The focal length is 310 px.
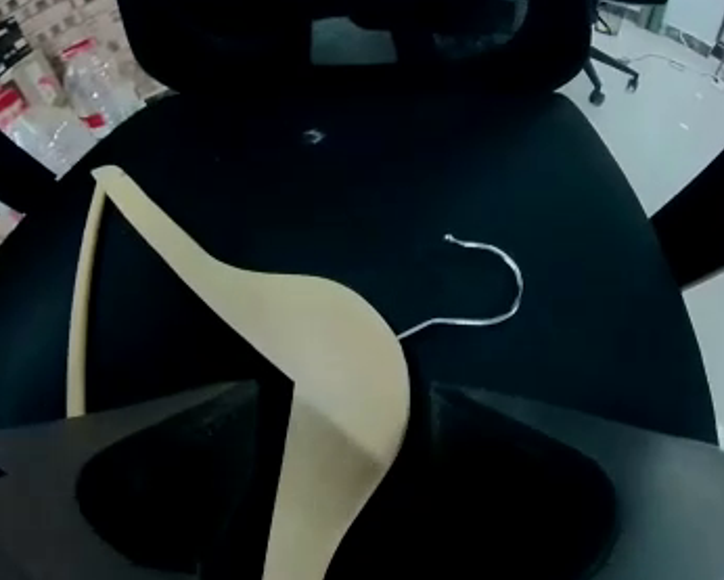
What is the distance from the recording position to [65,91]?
0.973 metres

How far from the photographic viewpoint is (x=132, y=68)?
1.301 m

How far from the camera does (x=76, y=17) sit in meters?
0.902

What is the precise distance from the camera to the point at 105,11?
0.974 meters

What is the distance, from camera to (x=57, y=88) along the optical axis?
1.008 m
